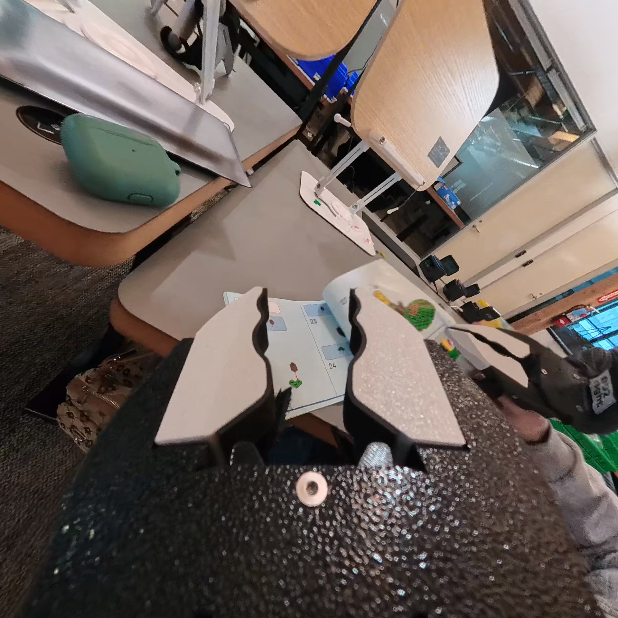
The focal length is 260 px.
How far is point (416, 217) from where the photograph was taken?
1972mm

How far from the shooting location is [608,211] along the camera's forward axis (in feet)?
11.855

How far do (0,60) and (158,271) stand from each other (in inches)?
5.59

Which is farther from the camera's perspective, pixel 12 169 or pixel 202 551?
pixel 12 169

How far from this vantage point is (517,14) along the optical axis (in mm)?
2707

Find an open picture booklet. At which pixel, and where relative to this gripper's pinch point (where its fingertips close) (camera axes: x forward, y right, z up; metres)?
(311,351), offset (0.137, 0.002, -0.055)

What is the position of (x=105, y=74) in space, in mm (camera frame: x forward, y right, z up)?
(202, -158, 182)

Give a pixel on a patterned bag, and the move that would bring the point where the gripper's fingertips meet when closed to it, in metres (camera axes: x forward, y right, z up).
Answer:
(93, 394), offset (0.294, -0.364, -0.154)

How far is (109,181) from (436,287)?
0.845 meters

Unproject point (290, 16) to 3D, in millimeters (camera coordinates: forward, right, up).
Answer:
(178, -12, 200)

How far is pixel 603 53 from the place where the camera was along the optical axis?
2.712 m

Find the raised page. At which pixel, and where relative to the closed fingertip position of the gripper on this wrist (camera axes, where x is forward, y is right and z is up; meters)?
(418, 311), offset (0.166, 0.131, -0.012)

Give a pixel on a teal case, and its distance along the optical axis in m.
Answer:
(117, 161), 0.150 m

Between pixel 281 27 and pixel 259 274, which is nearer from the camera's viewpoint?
pixel 281 27

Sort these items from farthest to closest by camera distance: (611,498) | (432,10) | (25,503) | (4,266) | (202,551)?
(4,266) → (25,503) → (432,10) → (611,498) → (202,551)

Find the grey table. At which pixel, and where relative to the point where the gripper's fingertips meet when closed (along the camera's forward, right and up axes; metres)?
[254, 240], offset (0.185, -0.070, 0.077)

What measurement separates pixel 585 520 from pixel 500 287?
5.381m

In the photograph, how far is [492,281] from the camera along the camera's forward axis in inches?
179.49

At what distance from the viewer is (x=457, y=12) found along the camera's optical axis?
1.255 ft

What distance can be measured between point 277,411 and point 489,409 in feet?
0.563

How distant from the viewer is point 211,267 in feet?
0.841

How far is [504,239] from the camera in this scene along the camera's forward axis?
4.124m
